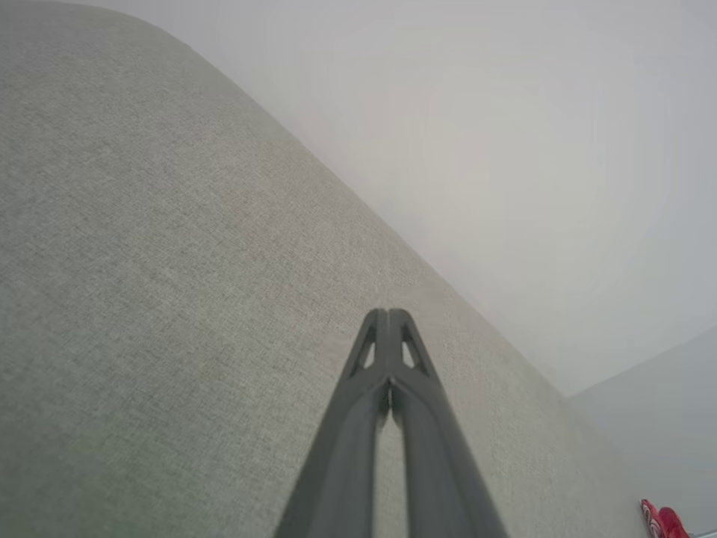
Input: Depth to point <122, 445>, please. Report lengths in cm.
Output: 16.3
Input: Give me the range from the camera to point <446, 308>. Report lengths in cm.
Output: 41.2
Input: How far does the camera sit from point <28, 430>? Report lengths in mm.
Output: 148
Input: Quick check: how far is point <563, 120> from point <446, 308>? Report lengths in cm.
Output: 34.0
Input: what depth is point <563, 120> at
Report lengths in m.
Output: 0.501
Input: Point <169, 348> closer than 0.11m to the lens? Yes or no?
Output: no
